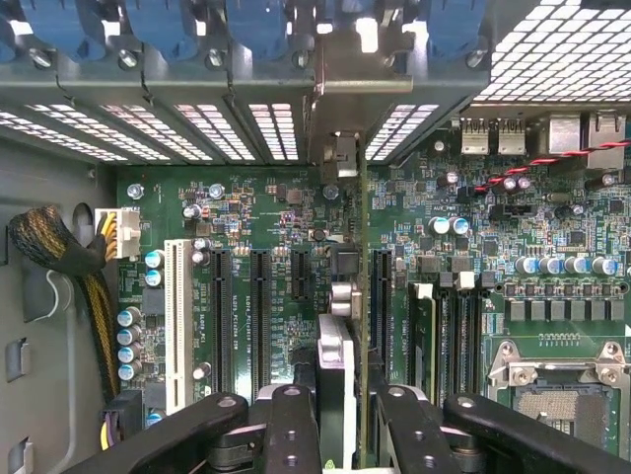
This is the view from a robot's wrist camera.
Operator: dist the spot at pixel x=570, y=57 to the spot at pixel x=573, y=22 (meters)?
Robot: 0.024
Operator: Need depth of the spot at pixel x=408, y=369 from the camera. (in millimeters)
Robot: 201
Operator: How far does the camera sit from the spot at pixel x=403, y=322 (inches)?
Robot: 7.9
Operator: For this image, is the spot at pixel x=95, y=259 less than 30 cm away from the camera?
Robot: Yep.
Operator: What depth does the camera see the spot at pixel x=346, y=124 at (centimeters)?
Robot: 11.8
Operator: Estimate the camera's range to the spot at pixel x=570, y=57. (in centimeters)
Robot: 12.2
